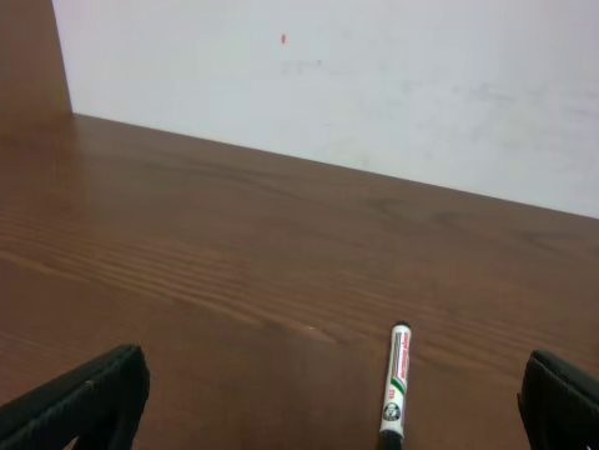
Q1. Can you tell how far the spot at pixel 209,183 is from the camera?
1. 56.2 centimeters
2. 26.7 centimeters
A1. 1

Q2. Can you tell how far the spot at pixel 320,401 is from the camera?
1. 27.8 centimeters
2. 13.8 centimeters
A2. 1

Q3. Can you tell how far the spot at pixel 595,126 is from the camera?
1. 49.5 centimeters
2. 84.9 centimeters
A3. 1

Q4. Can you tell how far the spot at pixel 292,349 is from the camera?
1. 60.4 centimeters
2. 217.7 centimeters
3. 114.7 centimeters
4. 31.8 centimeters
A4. 4

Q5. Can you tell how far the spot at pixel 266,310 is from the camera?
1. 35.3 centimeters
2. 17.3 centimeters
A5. 1

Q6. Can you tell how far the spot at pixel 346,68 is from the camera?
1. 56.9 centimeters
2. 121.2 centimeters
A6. 1

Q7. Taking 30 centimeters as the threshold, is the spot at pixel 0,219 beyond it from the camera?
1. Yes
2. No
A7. 1

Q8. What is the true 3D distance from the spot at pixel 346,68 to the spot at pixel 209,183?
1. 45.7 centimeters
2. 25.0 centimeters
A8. 2

